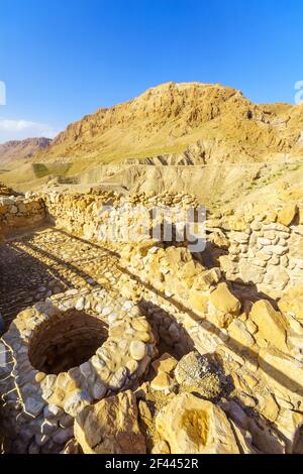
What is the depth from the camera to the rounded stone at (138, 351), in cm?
268.3
